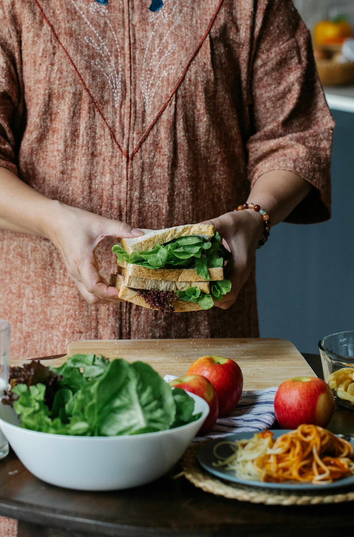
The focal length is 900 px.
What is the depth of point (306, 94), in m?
1.259
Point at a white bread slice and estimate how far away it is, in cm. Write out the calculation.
Location: (168, 273)
Endpoints: (121, 269), (222, 276)
Size in pixels = sqrt((222 - 121)**2 + (276 - 269)**2) = 101 px
True size ~ 12.4 cm
Depth = focal length * true size / size in pixels = 900 * 12.4 / 101 = 110.5 cm
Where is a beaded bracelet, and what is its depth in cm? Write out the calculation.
Location: (265, 220)
Endpoints: (250, 203), (267, 239)
Size in pixels = sqrt((267 - 250)**2 + (239 - 203)**2) = 40 px
True size ~ 5.2 cm
Depth = focal length * true size / size in pixels = 900 * 5.2 / 40 = 117.0 cm
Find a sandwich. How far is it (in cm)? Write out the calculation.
Location: (172, 269)
Endpoints: (110, 275), (223, 266)
Size in pixels = sqrt((223 - 110)**2 + (275 - 266)**2) = 113 px
True size ~ 13.9 cm
Depth = focal length * true size / size in pixels = 900 * 13.9 / 113 = 110.7 cm
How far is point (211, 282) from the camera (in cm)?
112.8
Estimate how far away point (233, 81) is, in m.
1.234
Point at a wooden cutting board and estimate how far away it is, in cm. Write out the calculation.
Location: (185, 351)
Endpoints: (43, 362), (312, 370)
Size in pixels = sqrt((312 - 43)**2 + (370 - 362)**2) = 269 px
True size ~ 34.1 cm
Depth = focal length * true size / size in pixels = 900 * 34.1 / 269 = 114.1 cm
